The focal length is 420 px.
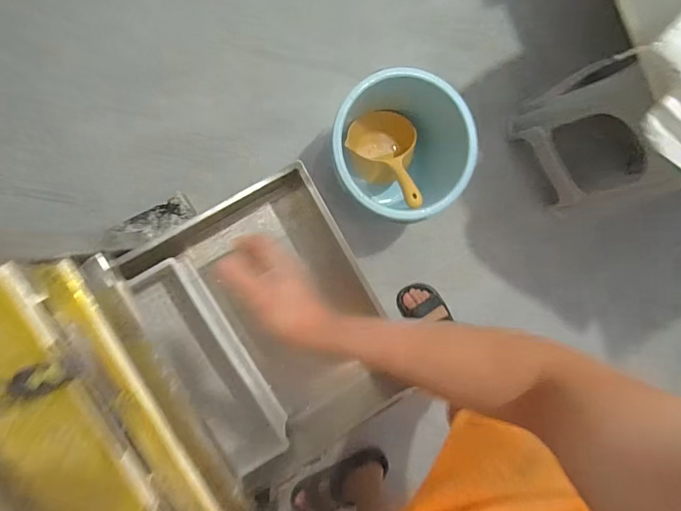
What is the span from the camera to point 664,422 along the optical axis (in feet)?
0.894

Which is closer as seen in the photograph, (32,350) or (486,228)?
(32,350)

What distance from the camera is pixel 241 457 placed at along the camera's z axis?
39.62 inches

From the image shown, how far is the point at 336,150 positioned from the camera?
0.884m

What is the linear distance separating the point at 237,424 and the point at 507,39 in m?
1.339

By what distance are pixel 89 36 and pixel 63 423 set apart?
40.39 inches

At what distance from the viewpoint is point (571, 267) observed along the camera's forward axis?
145.7cm

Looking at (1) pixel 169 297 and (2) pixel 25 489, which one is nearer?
(2) pixel 25 489

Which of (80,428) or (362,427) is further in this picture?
(362,427)

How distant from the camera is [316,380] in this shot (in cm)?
122.3

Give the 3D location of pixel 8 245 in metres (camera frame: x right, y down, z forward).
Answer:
(-0.836, -0.026, 1.087)

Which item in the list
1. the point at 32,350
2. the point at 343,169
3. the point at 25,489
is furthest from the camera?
the point at 343,169

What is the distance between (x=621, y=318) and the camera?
64.29 inches

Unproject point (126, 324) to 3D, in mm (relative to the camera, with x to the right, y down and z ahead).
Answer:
(-363, 117, 726)

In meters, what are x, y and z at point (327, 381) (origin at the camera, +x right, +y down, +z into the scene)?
(-0.036, 0.370, 1.233)

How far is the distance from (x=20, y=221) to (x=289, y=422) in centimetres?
87.5

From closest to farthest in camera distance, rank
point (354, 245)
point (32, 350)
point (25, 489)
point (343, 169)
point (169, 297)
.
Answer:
point (25, 489), point (32, 350), point (343, 169), point (169, 297), point (354, 245)

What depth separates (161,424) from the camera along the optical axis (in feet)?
2.150

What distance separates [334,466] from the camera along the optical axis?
1.199 m

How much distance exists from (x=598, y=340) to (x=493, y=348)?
129.2 cm

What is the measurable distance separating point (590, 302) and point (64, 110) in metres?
1.701

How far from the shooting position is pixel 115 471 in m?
0.492

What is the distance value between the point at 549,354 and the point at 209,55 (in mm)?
1149
